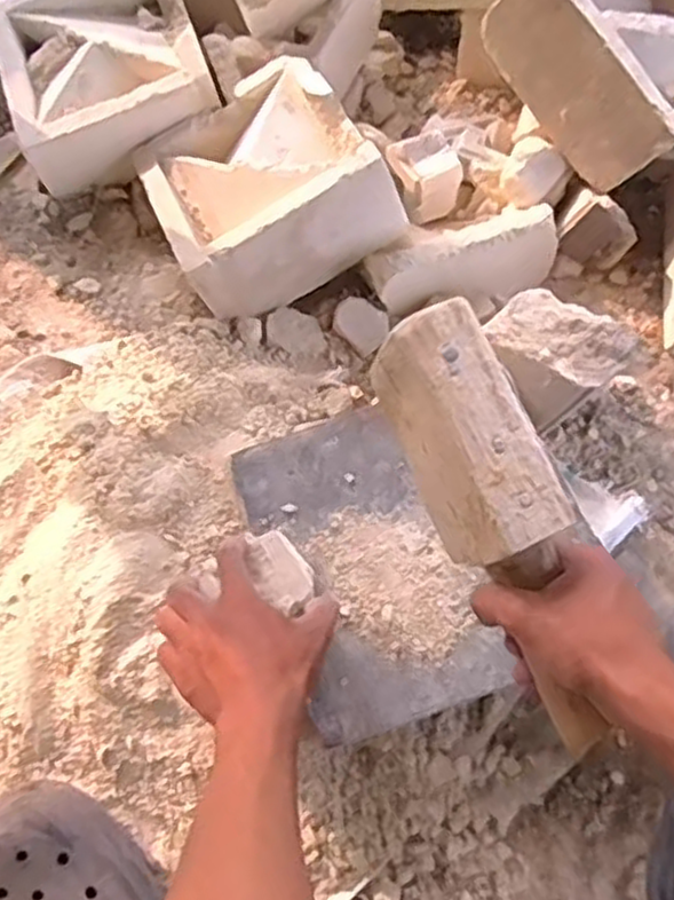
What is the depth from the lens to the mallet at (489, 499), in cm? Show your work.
Opposite edges: (396, 326), (607, 730)
Physical size parallel to the image plane ≈ 26.4 cm
Size in the image = √((607 - 396)² + (730 - 326)²) = 456 px
Focal length ≈ 830 px
Depth = focal length × physical size / size in the image = 830 × 26.4 / 456 = 48.1 cm
